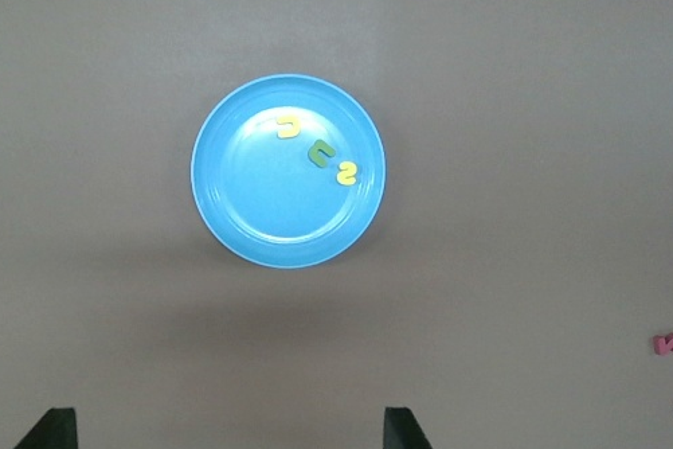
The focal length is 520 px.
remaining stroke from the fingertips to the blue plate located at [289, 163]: 39.0 cm.
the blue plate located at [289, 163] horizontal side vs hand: Right.
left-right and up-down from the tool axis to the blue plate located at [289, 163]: Right by 3.5 cm, then up by 9.0 cm.
